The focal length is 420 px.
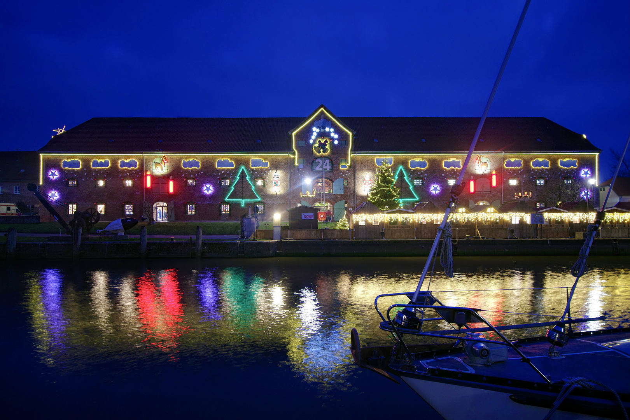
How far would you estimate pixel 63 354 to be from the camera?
970 centimetres

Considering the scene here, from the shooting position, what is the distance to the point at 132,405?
7.38m

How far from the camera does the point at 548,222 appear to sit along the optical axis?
3428cm

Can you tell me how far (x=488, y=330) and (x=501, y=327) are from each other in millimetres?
281

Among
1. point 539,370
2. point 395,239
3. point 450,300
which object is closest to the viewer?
point 539,370

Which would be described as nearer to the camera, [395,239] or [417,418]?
[417,418]

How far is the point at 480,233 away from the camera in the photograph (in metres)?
32.2

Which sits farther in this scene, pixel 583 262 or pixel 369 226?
pixel 369 226

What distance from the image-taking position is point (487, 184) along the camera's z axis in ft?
159

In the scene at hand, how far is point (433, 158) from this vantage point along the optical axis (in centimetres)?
4891

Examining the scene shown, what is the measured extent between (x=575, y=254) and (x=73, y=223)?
129 feet

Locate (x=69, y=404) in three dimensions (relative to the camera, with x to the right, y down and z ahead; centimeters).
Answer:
(-427, 339, 738)

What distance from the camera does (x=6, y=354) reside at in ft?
32.1

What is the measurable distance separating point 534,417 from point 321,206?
134ft

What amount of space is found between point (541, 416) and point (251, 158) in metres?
44.9

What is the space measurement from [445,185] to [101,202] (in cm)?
3932

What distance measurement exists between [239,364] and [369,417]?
329cm

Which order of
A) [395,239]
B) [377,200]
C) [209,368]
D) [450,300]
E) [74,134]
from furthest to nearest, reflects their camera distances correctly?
[74,134] > [377,200] > [395,239] > [450,300] > [209,368]

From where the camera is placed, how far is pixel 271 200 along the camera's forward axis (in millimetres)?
47906

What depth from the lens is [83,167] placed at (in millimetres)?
48000

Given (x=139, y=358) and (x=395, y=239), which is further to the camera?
(x=395, y=239)

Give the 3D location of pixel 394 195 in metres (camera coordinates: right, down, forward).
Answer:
(7.98, -1.42, 42.47)

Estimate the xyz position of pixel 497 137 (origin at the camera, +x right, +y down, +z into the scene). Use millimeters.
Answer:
(21832, -8626, 50594)
